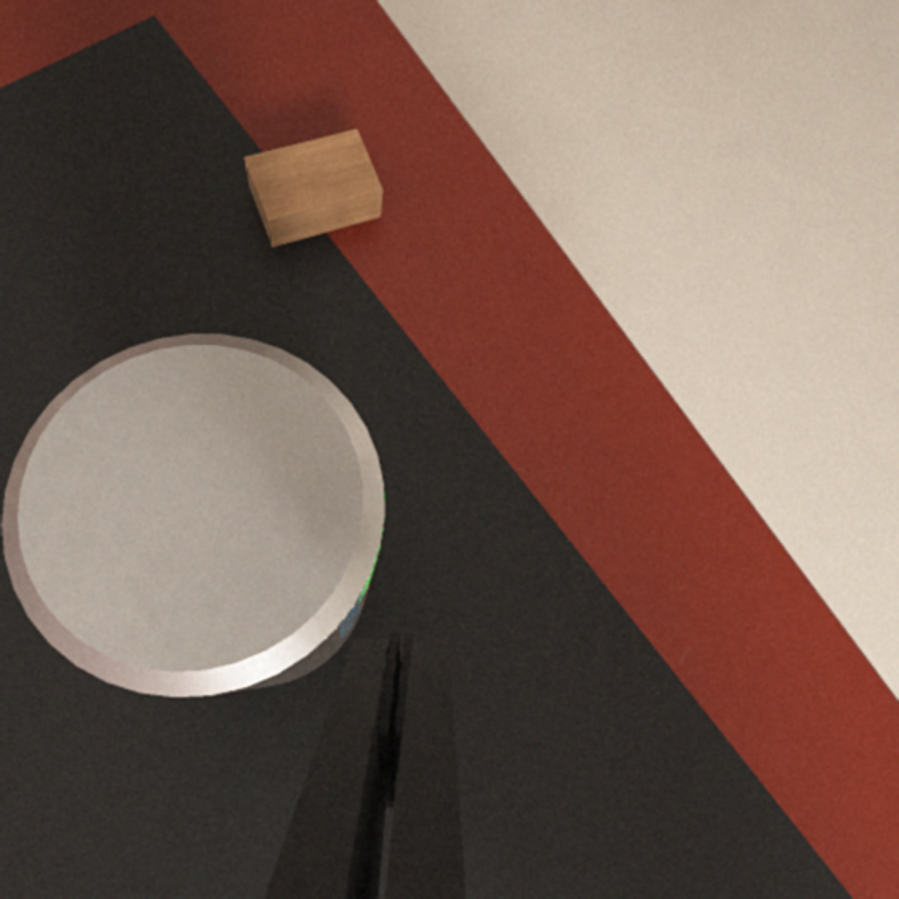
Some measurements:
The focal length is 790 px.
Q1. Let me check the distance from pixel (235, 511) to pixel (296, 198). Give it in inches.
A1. 6.6

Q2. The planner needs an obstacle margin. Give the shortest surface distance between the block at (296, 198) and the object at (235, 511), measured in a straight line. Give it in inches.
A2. 3.4

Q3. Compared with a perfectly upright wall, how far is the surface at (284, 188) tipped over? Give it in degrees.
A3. 90

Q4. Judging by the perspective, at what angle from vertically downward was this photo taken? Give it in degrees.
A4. 18

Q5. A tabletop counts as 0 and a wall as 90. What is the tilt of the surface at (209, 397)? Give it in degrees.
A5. 0

